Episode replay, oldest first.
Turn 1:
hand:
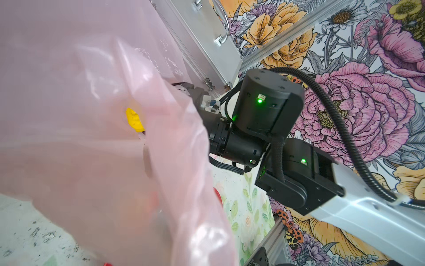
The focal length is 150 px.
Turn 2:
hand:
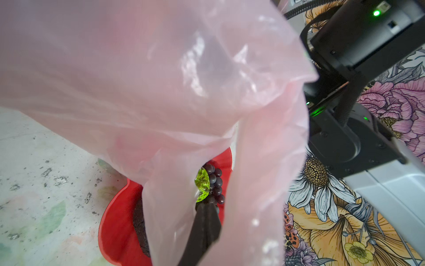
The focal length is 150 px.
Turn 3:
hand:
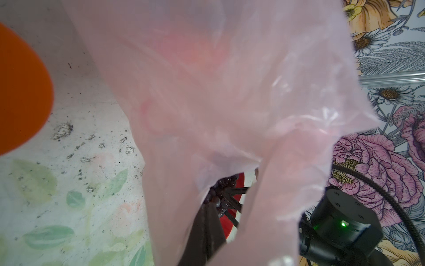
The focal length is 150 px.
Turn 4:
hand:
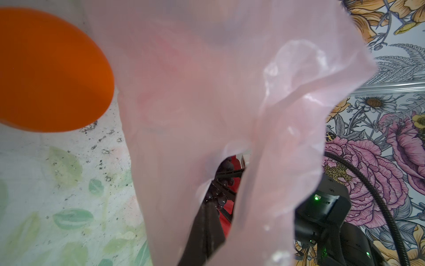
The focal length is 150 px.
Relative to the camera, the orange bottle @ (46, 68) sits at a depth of 66mm.
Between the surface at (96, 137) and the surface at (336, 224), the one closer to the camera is the surface at (96, 137).
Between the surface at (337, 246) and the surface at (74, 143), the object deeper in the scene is the surface at (337, 246).
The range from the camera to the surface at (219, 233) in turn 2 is 69mm.
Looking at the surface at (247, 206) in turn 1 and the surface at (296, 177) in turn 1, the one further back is the surface at (247, 206) in turn 1.
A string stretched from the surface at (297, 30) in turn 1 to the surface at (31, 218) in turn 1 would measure 921mm.
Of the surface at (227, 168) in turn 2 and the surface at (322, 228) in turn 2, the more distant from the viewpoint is the surface at (322, 228) in turn 2.
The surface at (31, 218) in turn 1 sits 193mm from the camera.
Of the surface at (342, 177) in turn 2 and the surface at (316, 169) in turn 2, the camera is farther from the surface at (316, 169) in turn 2.
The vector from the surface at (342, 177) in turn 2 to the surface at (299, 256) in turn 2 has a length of 669mm.
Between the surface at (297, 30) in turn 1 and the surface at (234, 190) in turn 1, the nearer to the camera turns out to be the surface at (234, 190) in turn 1.
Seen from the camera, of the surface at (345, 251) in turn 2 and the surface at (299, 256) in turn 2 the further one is the surface at (299, 256) in turn 2.
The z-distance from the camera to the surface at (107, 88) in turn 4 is 86mm.
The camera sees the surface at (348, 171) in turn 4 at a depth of 637mm.
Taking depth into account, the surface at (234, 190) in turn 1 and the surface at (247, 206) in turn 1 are 86mm apart.
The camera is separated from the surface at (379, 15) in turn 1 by 498mm.
